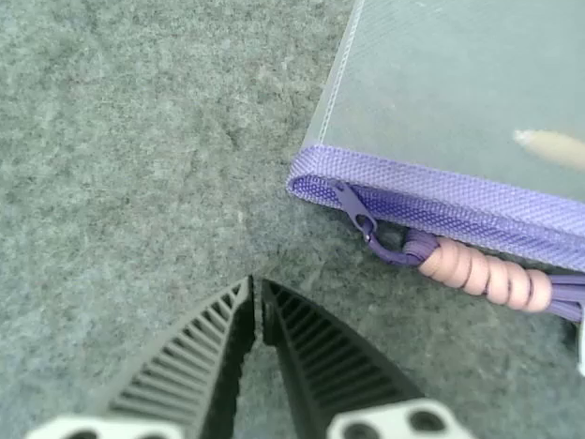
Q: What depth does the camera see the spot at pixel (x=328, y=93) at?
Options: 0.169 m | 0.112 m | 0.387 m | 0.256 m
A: 0.169 m
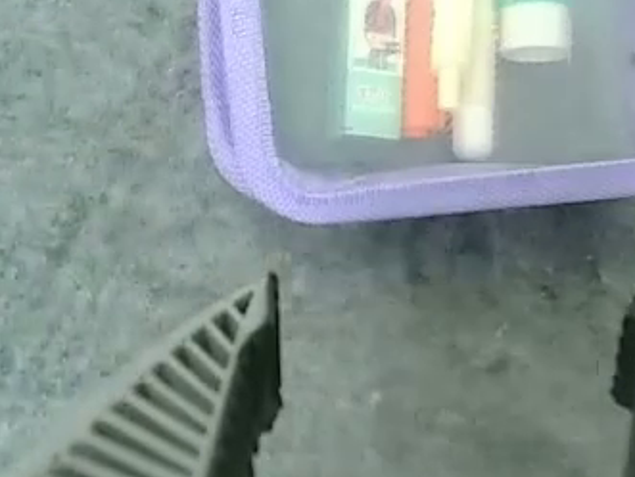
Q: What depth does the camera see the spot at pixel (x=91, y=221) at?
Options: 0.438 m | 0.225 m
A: 0.225 m
